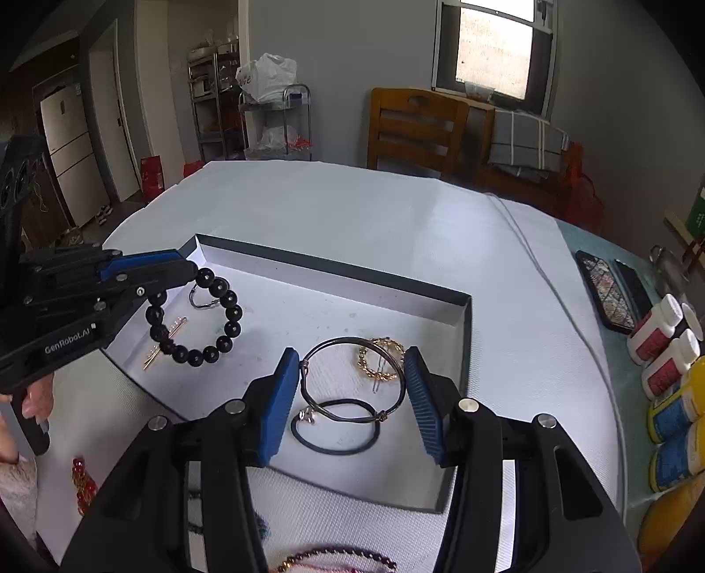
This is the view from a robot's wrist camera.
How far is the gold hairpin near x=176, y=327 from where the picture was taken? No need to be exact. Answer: 23cm.
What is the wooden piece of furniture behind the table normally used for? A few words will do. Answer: Sitting on
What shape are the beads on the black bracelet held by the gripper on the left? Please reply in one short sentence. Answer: The beads are round.
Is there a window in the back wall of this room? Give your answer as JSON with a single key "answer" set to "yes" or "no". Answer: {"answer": "yes"}
